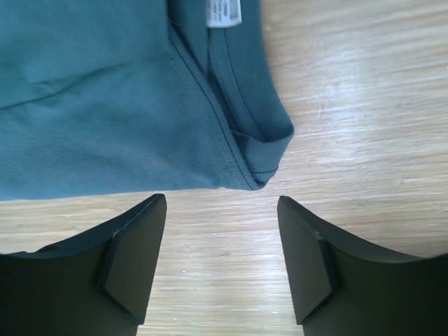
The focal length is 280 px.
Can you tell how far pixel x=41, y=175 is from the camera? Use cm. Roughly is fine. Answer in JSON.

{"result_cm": 21}

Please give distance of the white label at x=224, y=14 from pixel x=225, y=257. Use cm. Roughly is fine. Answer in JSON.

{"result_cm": 19}

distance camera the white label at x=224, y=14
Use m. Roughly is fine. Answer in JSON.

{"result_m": 0.15}

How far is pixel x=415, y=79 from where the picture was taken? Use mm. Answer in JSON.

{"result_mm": 158}

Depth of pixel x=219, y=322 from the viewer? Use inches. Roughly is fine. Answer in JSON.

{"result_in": 12}

